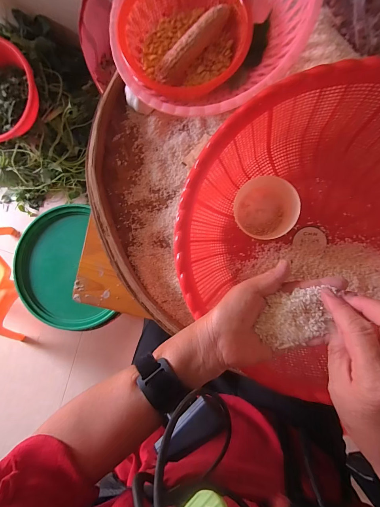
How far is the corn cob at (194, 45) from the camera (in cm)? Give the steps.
Edges: (226, 4), (161, 82)
True size ≈ 14.6 cm
Size in pixels = √((226 - 161)² + (82 - 4)²) = 102 px
Focal length ≈ 270 px
Depth = focal length · true size / size in pixels = 270 · 14.6 / 102 = 38.6 cm
